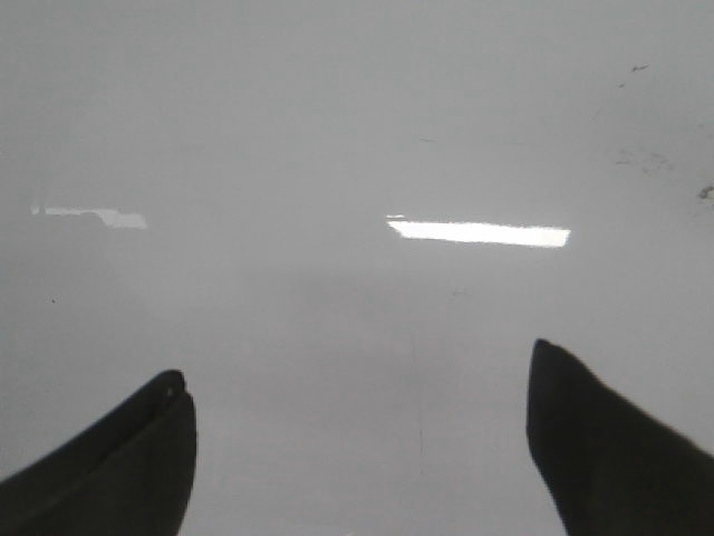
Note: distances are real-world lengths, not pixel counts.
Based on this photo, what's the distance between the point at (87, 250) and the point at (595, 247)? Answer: My estimate is 34.0 cm.
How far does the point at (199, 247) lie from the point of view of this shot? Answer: The depth is 37.8 cm.
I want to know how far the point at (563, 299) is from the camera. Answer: The camera is 34.6 cm from the point at (563, 299).
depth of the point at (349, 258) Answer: It's roughly 36.4 cm from the lens.
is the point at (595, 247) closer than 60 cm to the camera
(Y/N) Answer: Y
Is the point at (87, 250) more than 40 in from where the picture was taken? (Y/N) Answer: N
